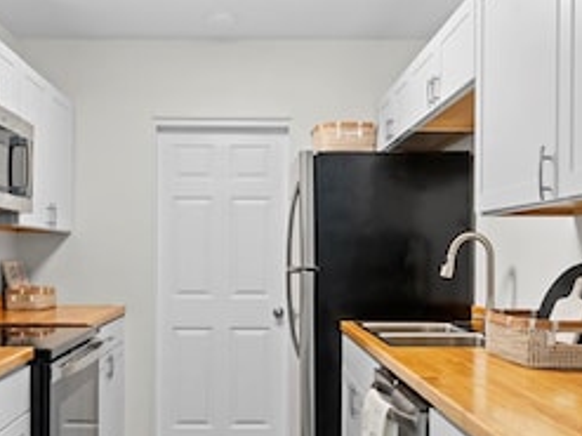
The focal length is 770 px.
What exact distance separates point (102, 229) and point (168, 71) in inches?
41.0

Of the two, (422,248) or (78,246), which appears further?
(78,246)

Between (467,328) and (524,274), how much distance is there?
0.42 meters

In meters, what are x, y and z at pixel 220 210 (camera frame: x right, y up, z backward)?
(-0.45, 0.04, -4.79)

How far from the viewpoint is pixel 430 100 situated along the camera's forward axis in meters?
3.28

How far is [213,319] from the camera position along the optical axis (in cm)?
473

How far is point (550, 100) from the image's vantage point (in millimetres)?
2037

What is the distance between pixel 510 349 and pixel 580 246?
0.55m

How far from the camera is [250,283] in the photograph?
475 cm

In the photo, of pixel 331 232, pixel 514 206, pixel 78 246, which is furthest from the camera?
pixel 78 246

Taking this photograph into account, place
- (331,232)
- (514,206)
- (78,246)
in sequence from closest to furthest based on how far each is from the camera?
(514,206) < (331,232) < (78,246)

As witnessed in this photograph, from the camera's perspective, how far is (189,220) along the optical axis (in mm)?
4773

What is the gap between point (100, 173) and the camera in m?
4.66

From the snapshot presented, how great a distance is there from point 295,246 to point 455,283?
797 millimetres

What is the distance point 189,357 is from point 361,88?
76.8 inches

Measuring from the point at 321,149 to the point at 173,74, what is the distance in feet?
3.94

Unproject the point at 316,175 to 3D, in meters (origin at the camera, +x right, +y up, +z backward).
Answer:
(0.12, 0.20, -3.73)

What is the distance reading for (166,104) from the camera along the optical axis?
4690 mm

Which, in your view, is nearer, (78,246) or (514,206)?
(514,206)

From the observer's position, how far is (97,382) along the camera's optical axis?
344 cm

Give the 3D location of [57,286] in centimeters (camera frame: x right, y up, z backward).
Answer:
(-143, -42, -459)

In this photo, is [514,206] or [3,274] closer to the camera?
[514,206]

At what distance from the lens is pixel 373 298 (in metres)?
3.69
